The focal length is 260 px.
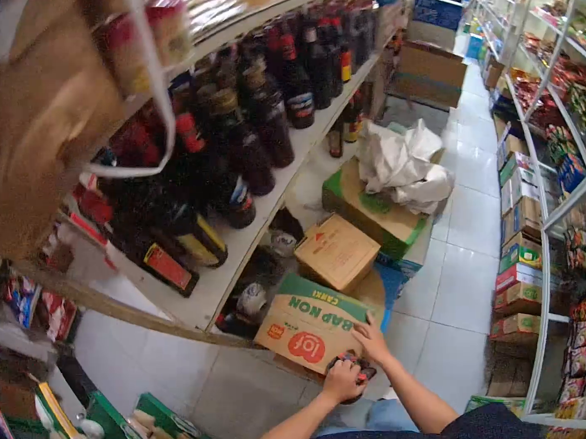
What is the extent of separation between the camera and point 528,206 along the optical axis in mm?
974

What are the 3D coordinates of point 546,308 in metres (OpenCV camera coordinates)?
(0.982, 0.379, 0.593)

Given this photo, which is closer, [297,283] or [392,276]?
[297,283]

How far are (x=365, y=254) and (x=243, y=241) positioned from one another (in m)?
0.325

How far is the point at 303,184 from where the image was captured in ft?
3.370

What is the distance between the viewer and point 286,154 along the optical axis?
24.42 inches

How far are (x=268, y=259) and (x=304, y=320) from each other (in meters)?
0.262

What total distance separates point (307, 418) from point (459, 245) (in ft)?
4.618

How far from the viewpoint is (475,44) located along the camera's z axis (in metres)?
1.995

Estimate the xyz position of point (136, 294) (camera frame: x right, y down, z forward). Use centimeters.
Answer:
(-38.7, 18.1, 52.4)

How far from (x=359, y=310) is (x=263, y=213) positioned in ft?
1.091

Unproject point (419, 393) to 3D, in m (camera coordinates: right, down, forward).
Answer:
(0.213, 0.319, 0.342)

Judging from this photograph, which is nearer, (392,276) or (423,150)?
(423,150)

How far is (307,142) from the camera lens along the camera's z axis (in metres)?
0.680

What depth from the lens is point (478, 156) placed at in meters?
1.907

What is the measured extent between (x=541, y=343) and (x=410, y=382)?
2.455 ft

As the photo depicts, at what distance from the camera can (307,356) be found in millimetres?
566

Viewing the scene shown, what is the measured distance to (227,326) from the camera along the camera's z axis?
24.50 inches

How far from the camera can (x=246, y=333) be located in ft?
2.066

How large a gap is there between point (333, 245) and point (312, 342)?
10.75 inches
